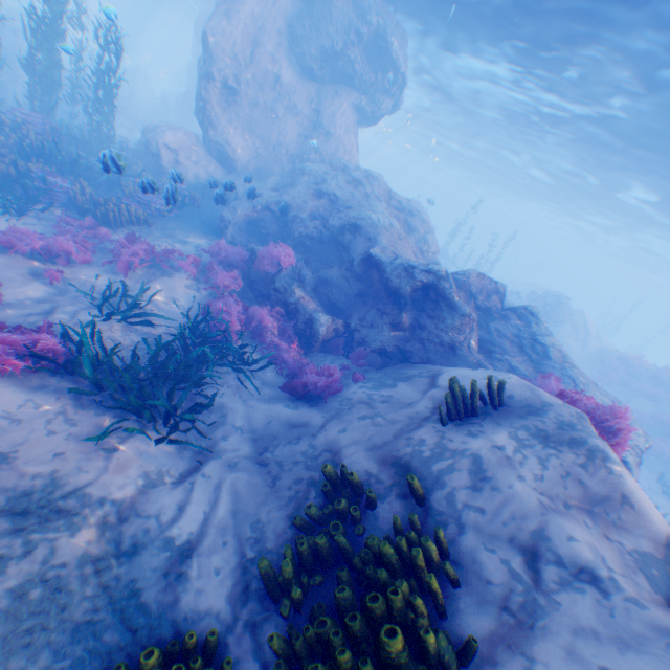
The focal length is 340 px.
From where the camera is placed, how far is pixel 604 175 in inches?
917

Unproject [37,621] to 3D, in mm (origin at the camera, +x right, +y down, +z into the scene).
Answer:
(-2705, 2601, 3043)

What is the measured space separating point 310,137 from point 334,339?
13419 mm

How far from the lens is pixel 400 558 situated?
11.7ft

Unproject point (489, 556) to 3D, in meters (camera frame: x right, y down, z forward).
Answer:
(1.73, 2.48, 3.75)

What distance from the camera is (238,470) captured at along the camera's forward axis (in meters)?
5.67

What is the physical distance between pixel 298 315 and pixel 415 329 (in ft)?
10.8

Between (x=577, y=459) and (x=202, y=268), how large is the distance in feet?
33.5

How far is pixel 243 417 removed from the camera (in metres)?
6.96

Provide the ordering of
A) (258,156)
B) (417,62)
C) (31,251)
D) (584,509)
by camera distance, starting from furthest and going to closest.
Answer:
(417,62)
(258,156)
(31,251)
(584,509)

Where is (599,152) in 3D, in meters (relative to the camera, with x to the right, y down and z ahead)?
(16.06, -11.10, 20.36)

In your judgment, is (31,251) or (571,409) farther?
(31,251)

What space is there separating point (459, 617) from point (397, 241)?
10.7m

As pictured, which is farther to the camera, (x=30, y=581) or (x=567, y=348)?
(x=567, y=348)

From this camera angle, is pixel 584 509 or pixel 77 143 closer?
pixel 584 509

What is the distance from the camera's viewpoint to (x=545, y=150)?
24.4m

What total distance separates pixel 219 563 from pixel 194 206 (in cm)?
1359

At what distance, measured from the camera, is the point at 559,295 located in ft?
83.6

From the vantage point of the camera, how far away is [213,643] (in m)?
3.11

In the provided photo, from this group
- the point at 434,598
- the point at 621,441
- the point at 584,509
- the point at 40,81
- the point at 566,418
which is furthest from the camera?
the point at 40,81

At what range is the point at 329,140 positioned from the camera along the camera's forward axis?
18000 millimetres

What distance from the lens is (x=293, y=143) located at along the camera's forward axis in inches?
696

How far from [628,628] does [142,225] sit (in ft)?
45.7
